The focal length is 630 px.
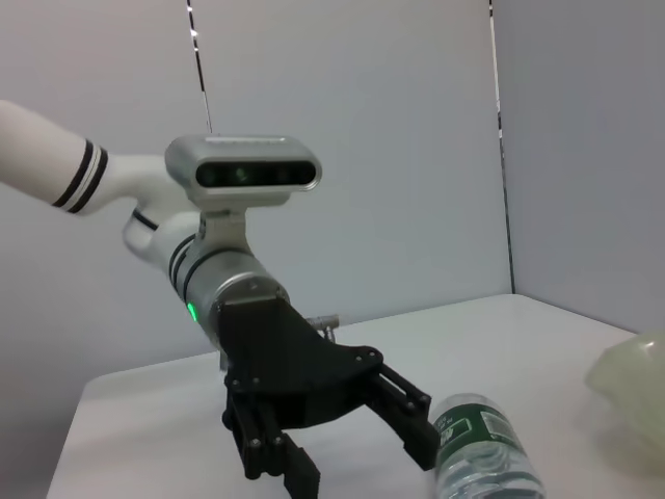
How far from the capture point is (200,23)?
764mm

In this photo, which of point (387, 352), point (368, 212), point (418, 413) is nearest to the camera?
point (418, 413)

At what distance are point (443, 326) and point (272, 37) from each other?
0.42 metres

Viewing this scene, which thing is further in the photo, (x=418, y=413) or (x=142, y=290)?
(x=142, y=290)

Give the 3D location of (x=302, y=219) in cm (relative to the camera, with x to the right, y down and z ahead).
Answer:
(-4.9, -4.2, 83.3)

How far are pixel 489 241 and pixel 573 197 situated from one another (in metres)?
0.17

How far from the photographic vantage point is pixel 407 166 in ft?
2.81

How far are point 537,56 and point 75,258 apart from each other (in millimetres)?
614

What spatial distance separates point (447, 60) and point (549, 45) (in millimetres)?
143

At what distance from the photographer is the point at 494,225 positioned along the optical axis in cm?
90.0

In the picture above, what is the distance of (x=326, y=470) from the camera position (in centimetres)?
48.0

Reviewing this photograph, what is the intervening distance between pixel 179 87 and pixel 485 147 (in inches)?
16.39

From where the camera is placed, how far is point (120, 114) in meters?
0.76

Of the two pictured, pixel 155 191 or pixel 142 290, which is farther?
pixel 142 290

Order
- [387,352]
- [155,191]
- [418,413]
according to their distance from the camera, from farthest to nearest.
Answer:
[387,352] → [155,191] → [418,413]

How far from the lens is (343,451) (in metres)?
0.51

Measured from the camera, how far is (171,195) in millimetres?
507

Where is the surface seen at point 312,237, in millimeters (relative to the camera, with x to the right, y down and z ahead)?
(-37, -18, 840)

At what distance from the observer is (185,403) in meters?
0.65

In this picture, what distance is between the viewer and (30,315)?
769 mm

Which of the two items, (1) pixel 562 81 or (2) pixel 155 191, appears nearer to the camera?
(2) pixel 155 191

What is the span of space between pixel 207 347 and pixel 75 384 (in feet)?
0.54

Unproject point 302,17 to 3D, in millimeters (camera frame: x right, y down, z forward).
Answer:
(-46, -293, 792)
